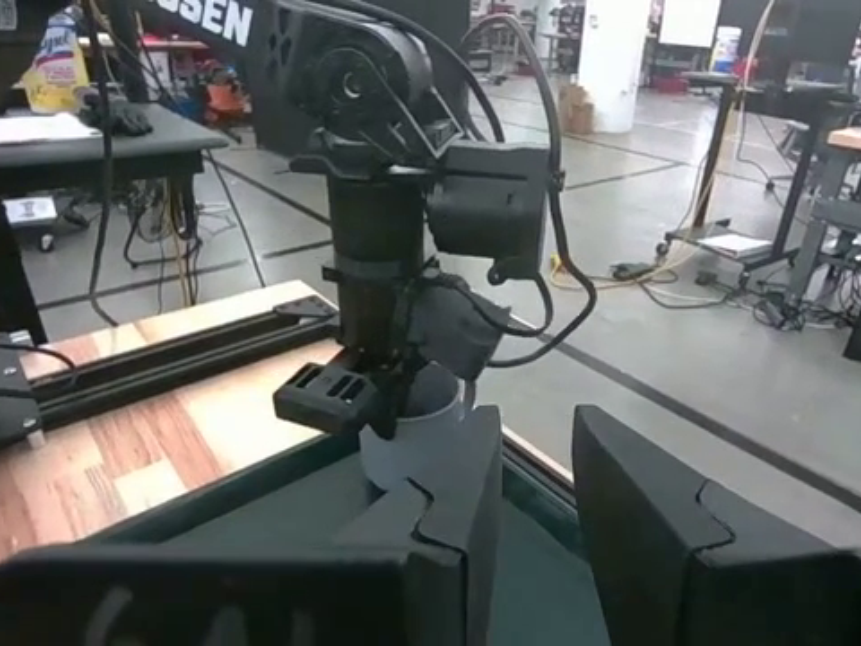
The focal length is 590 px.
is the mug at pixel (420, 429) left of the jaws Yep
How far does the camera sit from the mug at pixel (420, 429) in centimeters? 44.9 cm
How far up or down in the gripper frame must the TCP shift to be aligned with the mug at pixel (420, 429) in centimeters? Down by 17.5 cm
